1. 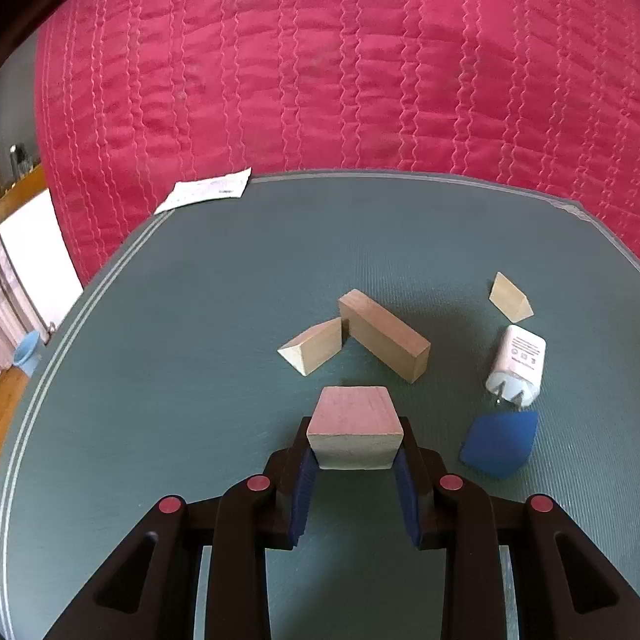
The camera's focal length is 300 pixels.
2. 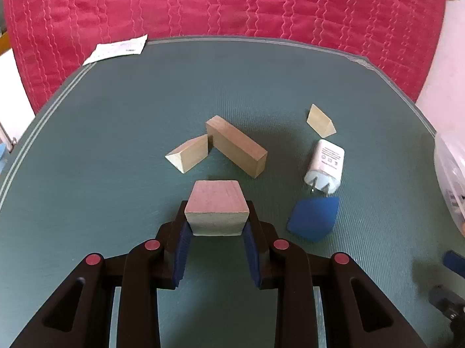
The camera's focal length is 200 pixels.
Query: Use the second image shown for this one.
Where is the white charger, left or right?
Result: Right
